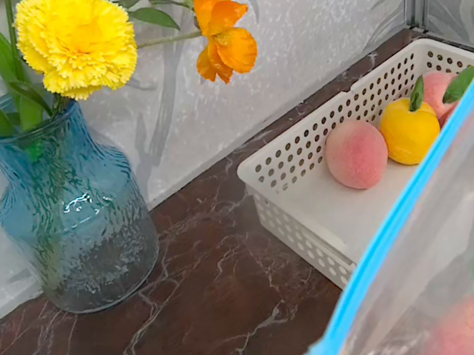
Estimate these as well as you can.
**Question:** How wide is the fruit at (356,149) where the fingers would close on it (millimeters)? Number only.
**Answer:** 70

**Question:** How long would a straight line from the fruit at (356,149) to the white basket at (299,185) be (millimeters)? Number only.
**Answer:** 84

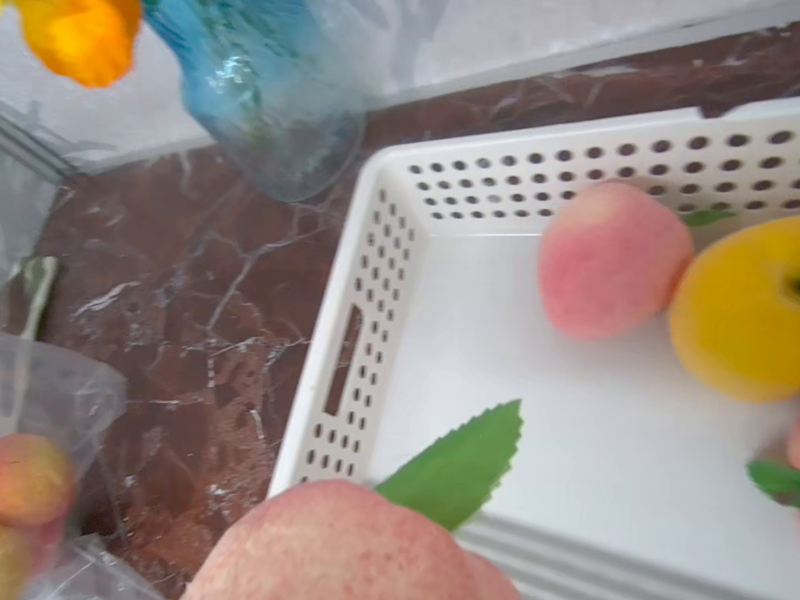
**Question:** How wide is the peach at (618,246) where the fingers would close on it (millimeters)? Number only.
**Answer:** 69

